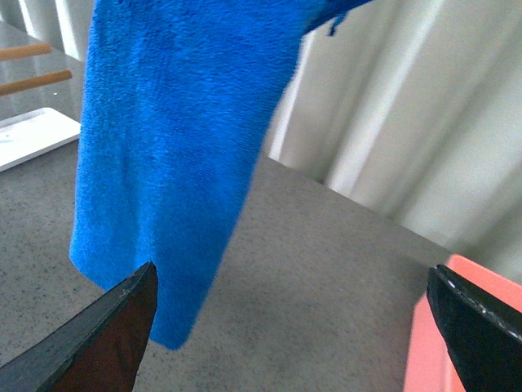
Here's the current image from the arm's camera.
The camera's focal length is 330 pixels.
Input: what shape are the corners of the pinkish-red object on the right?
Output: rounded
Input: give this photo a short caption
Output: blue cloth hanging above a grey surface
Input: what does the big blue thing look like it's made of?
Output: soft fabric
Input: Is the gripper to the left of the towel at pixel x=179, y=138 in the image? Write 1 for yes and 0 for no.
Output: 0
